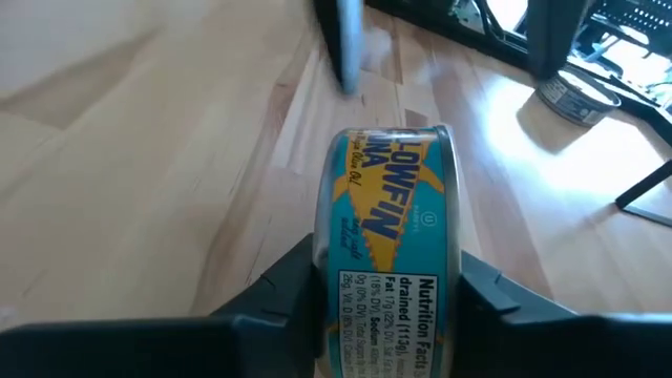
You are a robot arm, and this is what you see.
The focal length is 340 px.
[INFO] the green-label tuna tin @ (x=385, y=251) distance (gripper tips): 3.3 cm
